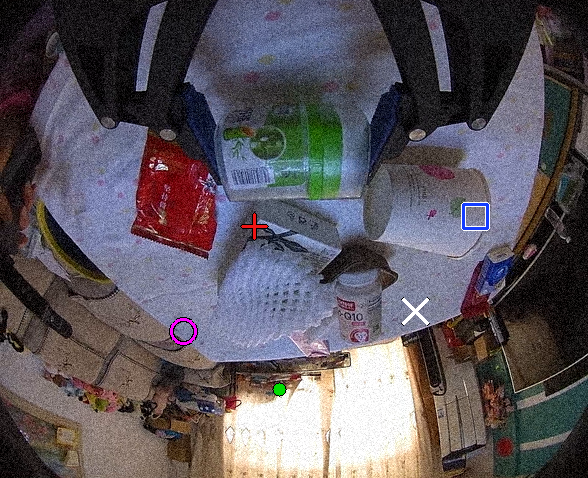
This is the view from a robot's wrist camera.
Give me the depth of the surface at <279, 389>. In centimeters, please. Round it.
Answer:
Approximately 224 cm
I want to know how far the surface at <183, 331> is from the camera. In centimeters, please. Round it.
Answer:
Approximately 35 cm
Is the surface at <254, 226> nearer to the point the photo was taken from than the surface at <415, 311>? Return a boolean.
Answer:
True
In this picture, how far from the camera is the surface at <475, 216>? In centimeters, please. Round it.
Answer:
Approximately 12 cm
